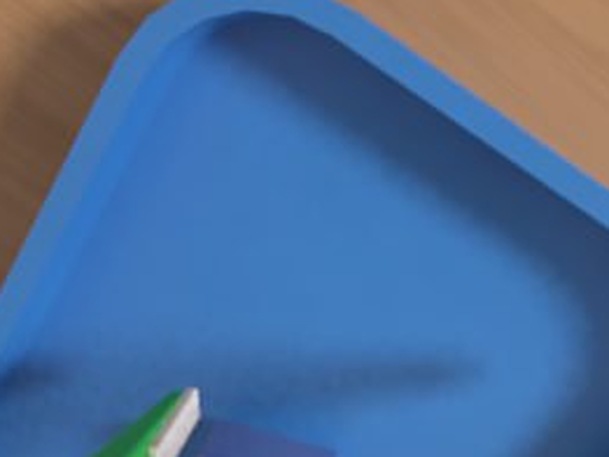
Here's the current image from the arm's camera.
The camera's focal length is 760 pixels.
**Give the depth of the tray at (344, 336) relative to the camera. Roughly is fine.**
Roughly 15 cm

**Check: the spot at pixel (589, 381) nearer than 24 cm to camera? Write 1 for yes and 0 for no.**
1

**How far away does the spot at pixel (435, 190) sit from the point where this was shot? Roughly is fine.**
Roughly 14 cm

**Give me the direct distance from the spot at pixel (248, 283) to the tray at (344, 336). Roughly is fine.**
Roughly 2 cm

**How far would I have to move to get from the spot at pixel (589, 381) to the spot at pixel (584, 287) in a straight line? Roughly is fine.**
Roughly 2 cm

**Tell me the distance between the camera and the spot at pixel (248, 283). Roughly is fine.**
Roughly 15 cm

